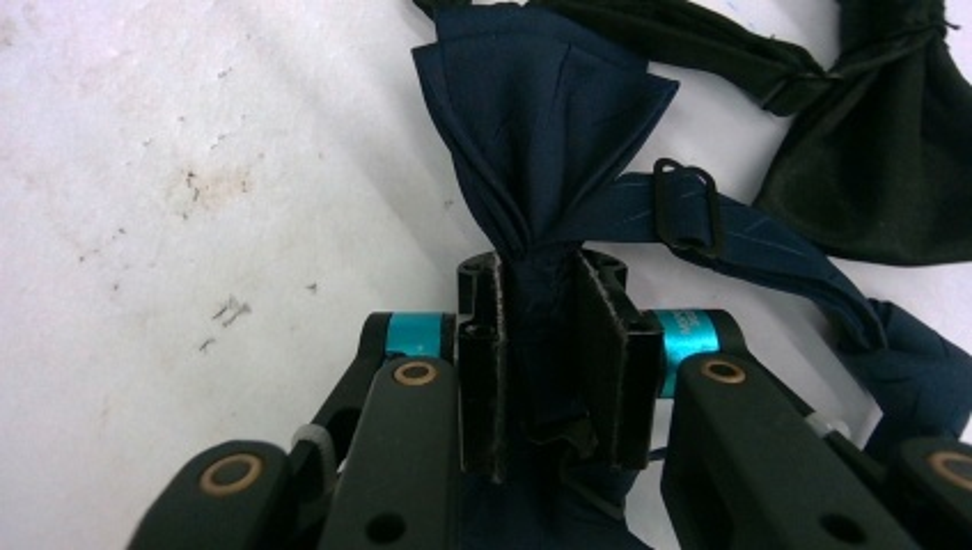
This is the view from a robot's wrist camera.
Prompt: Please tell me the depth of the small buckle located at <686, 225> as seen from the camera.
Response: around 8 centimetres

